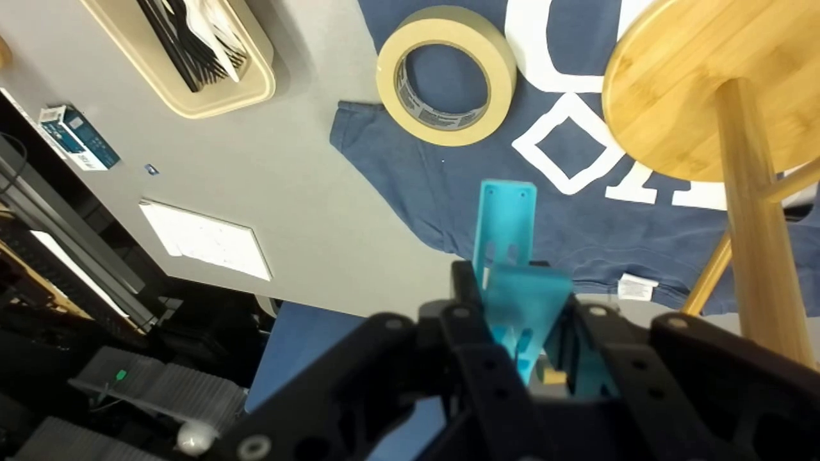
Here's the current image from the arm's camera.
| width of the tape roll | 0.111 m. |
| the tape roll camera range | 0.346 m. |
